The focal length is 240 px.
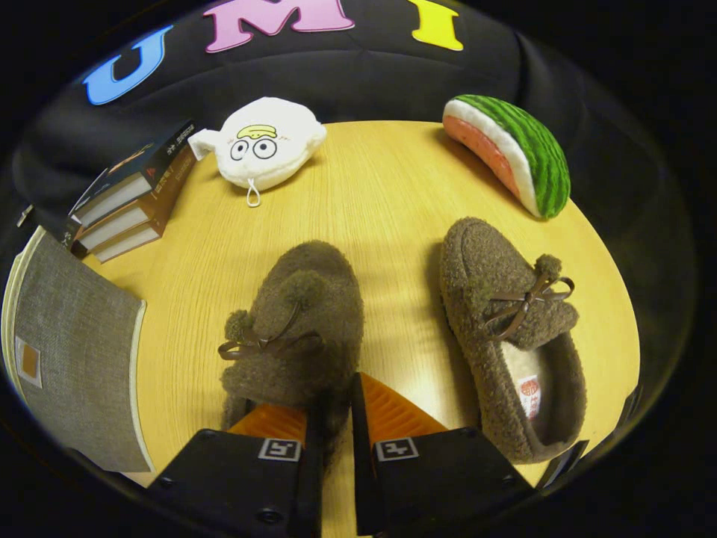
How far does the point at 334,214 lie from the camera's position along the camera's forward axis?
0.910 feet

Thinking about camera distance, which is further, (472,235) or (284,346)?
(472,235)

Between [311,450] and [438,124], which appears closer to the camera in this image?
[311,450]

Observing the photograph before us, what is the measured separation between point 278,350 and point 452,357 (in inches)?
5.39

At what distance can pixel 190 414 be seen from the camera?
140mm

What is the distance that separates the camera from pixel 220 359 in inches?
6.92

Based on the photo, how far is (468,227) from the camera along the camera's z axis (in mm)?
187

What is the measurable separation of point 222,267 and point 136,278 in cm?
16.3

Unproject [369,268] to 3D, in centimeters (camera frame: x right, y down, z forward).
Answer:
(1.0, 0.0, 22.9)

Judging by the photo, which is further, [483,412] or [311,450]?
[483,412]

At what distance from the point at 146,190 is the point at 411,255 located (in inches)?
13.05

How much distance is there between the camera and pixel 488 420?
4.44 inches

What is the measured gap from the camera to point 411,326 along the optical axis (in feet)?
0.633

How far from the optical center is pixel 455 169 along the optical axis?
0.336m

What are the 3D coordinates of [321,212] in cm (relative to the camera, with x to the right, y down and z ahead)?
(-4.3, -7.6, 27.9)

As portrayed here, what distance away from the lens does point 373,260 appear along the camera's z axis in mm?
235

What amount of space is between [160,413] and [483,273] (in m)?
0.319

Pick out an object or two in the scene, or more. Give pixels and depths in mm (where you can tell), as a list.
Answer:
- grey fabric storage box (74, 359)
- round table (379, 194): 296 mm
- watermelon-slice plush (510, 153): 241 mm
- white plush toy (264, 145): 252 mm
